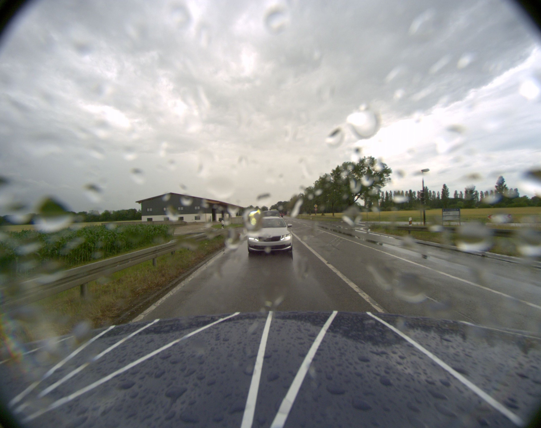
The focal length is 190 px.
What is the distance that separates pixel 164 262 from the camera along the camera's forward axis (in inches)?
255

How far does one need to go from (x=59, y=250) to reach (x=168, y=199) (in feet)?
201

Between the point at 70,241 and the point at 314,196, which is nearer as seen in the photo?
the point at 70,241

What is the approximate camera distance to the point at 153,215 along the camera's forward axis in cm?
6536

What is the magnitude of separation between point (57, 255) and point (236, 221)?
4189 cm

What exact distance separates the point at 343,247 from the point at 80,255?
539 inches

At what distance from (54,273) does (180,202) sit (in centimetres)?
6110

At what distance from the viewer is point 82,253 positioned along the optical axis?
10323mm

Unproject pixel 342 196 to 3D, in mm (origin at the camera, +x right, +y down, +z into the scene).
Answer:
(13998, -3858, 37664)

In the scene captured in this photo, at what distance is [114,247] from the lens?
472 inches

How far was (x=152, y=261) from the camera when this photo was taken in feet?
16.8

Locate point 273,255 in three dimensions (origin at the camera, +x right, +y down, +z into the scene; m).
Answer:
(0.06, 1.54, 7.50)

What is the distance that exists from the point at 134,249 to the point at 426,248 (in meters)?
18.6

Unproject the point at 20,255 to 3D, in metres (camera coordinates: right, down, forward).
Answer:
(-10.31, 1.62, 7.80)

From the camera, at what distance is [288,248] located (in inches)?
291

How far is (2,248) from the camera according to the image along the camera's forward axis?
26.0 feet

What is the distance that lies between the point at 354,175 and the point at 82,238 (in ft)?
127

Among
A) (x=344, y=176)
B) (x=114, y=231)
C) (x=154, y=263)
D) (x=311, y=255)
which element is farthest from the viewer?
(x=344, y=176)

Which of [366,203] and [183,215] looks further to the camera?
[183,215]

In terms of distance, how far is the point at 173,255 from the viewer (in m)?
7.43

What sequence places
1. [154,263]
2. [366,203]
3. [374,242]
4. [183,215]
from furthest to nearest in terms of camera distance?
1. [183,215]
2. [366,203]
3. [374,242]
4. [154,263]

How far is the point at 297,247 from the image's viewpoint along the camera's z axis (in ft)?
29.6

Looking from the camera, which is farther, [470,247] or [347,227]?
[347,227]
